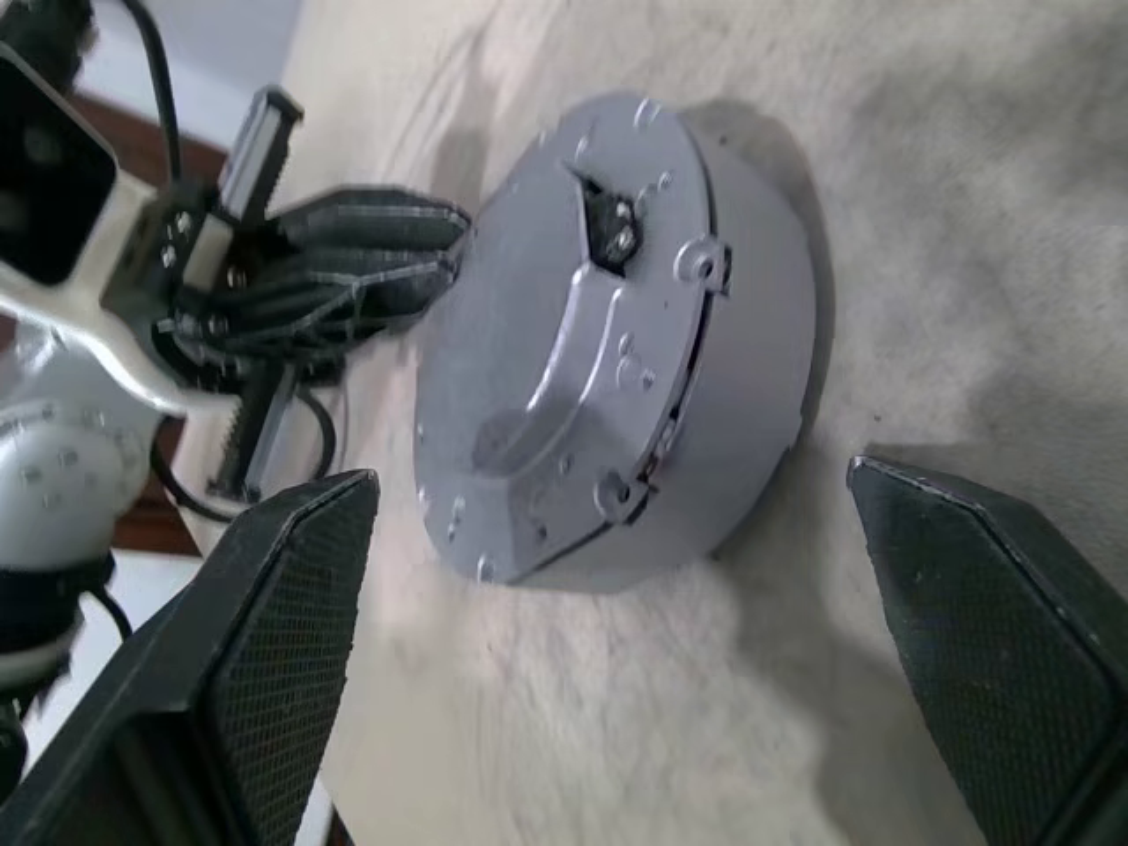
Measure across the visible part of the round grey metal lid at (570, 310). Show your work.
Physical size ≈ 8.4 cm
Opposite edges: (477, 576), (645, 99)
Apparent size = √((645 - 477)² + (576 - 99)²) = 506 px
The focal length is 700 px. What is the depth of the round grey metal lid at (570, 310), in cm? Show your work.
Distance from the camera = focal length · physical size / apparent size = 700 · 8.4 / 506 = 11.6 cm
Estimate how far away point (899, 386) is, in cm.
10.4
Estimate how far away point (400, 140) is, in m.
0.32
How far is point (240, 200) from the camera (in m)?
0.20
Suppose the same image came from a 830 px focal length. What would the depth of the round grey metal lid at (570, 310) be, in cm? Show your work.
Distance from the camera = focal length · physical size / apparent size = 830 · 8.4 / 506 = 13.8 cm
